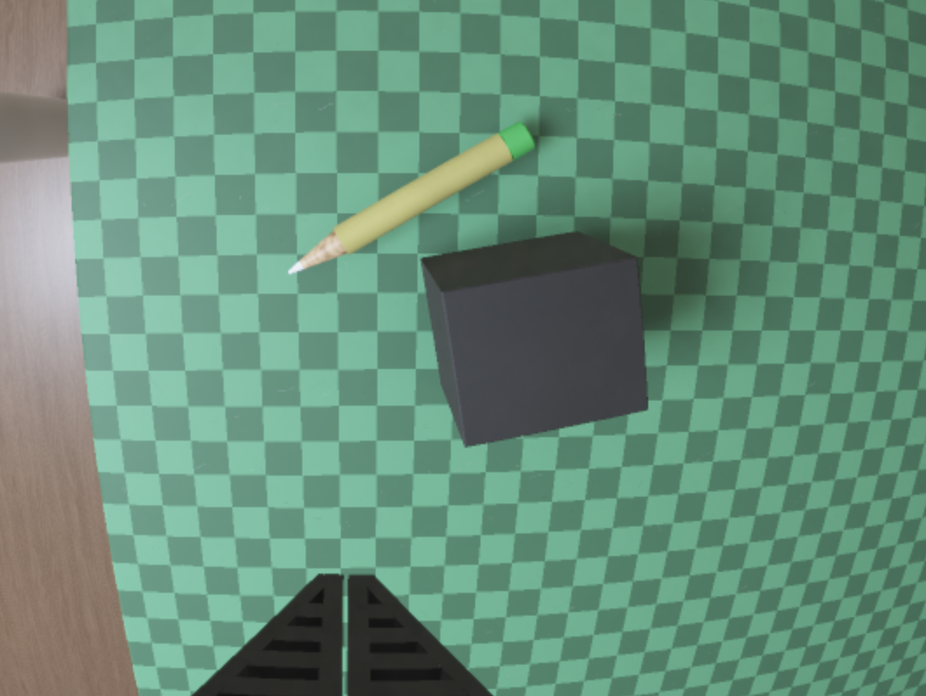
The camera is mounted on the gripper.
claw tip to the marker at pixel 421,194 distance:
27.9 centimeters
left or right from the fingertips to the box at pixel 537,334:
right
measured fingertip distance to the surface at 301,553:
33.7 centimeters
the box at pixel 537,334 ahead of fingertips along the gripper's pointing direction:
19.7 centimeters
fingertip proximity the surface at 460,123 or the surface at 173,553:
the surface at 460,123
